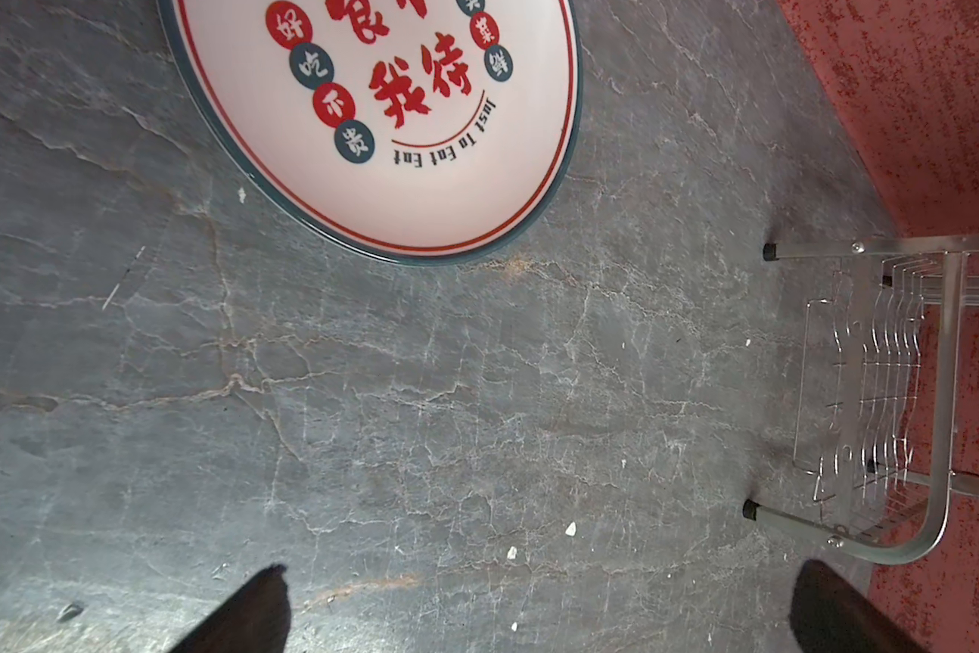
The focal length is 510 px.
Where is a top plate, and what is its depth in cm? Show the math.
Pixel: (368, 13)
Edge pixels: (175, 56), (577, 56)
Span in pixels = 577 - 175 = 402 px
Physical span ≈ 19.5 cm
Depth = focal length * physical span / span in pixels = 510 * 19.5 / 402 = 24.7 cm
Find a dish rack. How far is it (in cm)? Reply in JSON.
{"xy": [877, 499], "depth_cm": 70.4}
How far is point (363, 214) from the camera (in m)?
0.23
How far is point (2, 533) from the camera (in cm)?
17.3
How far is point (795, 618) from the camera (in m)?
0.10
